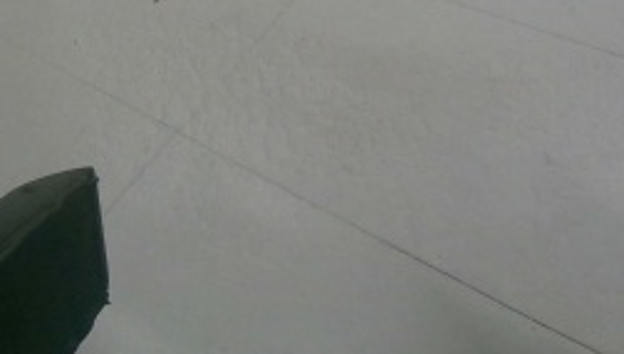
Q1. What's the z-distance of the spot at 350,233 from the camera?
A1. 15.4 centimeters

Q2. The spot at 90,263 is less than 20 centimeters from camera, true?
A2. yes

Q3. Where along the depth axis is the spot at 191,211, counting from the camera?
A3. 16.4 centimeters

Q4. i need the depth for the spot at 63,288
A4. 7.9 centimeters

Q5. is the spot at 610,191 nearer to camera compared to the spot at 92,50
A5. yes

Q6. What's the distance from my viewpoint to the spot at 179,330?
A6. 14.7 centimeters

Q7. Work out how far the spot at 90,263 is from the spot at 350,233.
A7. 8.1 centimeters

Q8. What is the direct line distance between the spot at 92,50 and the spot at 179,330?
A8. 11.6 centimeters

